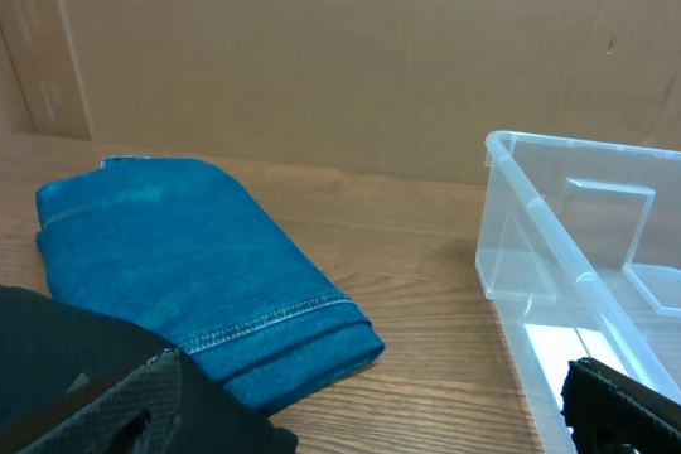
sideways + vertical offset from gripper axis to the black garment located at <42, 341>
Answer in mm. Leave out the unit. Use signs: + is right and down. (-172, +72)
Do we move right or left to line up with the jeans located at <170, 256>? left
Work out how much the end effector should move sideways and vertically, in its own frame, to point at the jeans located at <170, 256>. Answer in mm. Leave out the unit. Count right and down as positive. (-155, +83)
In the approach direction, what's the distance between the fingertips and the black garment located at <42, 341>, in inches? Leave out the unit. 3.6
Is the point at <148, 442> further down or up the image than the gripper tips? down
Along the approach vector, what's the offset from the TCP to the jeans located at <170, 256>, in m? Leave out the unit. 0.197
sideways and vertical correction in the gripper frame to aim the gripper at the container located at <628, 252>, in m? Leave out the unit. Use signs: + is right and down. (+0.271, +0.144)
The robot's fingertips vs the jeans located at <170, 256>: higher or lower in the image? lower
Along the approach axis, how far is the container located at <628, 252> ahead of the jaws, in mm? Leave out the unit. 310
